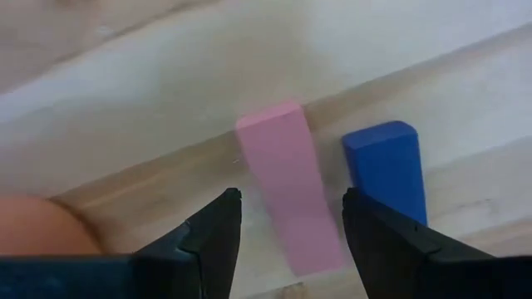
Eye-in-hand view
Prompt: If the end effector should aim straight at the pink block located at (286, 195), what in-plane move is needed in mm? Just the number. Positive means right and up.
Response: [-3, 2]

